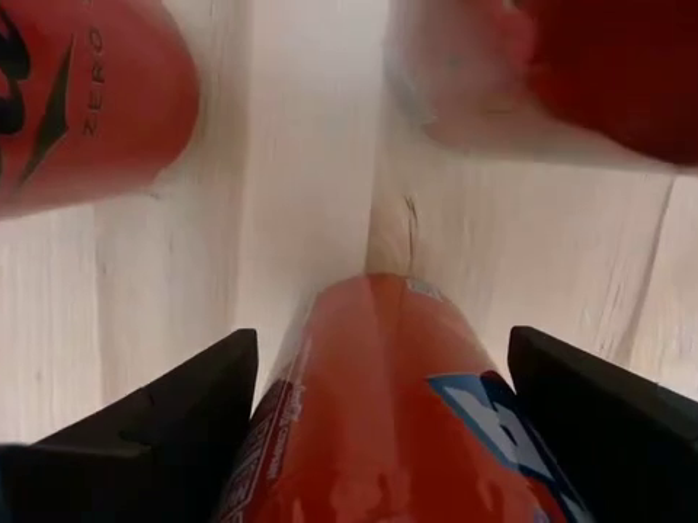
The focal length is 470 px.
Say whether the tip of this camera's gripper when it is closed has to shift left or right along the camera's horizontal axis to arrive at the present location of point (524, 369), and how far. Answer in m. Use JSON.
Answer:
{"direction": "right", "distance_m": 0.028}

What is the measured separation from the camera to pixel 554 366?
88mm

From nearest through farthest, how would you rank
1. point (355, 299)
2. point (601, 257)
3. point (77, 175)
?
1. point (77, 175)
2. point (355, 299)
3. point (601, 257)

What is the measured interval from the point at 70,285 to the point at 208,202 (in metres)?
0.06

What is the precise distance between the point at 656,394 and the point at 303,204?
0.346 feet

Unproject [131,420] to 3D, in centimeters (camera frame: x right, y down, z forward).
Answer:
(-2.9, 2.1, 6.3)

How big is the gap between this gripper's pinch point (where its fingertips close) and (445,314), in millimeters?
22

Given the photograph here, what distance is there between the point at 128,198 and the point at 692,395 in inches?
7.78

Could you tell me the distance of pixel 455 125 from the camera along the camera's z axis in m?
0.14

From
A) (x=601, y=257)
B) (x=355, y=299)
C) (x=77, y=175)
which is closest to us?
(x=77, y=175)

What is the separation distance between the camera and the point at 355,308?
0.12 metres

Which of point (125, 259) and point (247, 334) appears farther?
point (125, 259)

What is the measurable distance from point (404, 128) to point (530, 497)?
0.11 meters

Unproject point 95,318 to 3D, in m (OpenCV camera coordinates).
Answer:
(-0.087, 0.020, 0.161)

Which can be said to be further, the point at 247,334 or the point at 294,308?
the point at 294,308

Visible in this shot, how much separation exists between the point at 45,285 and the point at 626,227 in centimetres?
19.0

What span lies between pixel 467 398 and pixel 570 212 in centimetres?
9.2

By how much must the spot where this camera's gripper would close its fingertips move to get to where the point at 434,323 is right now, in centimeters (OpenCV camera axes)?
(1.0, -0.5, -0.1)

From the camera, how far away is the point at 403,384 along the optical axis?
0.08m

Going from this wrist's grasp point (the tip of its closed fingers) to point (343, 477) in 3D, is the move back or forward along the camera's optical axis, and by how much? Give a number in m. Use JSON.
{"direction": "back", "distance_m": 0.048}

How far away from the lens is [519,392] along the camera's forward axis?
10.2 centimetres

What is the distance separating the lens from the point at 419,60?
138mm

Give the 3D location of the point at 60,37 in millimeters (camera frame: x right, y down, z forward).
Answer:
(-48, -38, 78)

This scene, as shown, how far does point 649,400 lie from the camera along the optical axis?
70 mm

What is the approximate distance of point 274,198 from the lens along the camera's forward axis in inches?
5.88

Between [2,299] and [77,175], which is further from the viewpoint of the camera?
[2,299]

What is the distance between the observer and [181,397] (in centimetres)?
7.1
